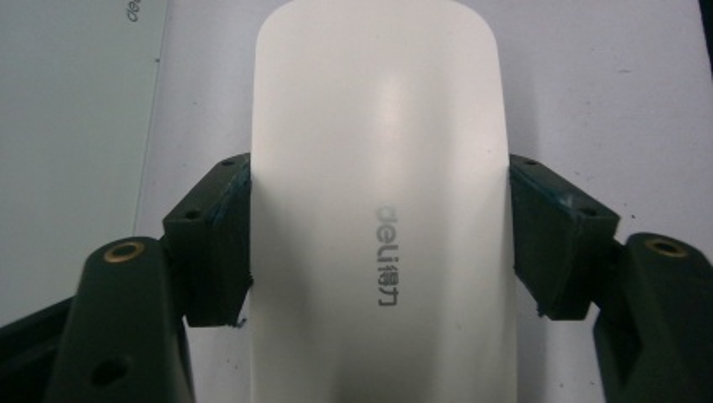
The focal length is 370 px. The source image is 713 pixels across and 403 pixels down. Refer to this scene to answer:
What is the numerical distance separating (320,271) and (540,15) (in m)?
0.12

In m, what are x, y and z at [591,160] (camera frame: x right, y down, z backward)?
(0.076, -0.014, -0.118)

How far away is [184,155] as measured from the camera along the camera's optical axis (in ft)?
0.48

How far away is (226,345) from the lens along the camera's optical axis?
0.423ft

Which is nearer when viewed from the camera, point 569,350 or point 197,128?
point 569,350

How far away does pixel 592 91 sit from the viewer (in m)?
0.12

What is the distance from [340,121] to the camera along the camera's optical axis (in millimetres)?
84

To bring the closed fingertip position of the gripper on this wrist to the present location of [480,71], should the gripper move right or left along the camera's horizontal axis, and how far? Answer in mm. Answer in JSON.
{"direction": "right", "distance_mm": 25}

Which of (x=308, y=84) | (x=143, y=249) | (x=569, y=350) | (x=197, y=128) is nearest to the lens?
(x=143, y=249)

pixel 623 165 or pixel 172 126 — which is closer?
pixel 623 165

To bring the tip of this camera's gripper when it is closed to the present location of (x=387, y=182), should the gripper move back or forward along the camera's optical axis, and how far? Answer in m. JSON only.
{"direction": "back", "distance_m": 0.026}

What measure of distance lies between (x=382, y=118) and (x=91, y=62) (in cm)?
11.9

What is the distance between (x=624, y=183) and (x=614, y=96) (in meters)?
0.03

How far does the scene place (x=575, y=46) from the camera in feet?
0.41

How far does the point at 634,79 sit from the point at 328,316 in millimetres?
125

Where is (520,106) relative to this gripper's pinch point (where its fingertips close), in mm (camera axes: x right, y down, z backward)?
(52, -28, -18)

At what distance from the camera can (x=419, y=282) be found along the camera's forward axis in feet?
0.26

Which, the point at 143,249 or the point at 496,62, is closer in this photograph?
the point at 143,249

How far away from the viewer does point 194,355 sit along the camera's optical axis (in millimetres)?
130

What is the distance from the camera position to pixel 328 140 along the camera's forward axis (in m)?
0.08

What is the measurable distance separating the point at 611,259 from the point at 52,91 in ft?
0.54

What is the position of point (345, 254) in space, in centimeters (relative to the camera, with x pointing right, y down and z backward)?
(-0.2, 1.1, -7.9)

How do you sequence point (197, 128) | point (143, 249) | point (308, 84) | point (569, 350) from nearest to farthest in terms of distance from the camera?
point (143, 249) → point (308, 84) → point (569, 350) → point (197, 128)

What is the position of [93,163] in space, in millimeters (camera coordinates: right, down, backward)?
(-95, -14, -131)

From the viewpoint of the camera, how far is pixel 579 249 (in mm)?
65

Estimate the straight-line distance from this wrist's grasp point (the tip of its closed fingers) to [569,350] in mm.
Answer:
77
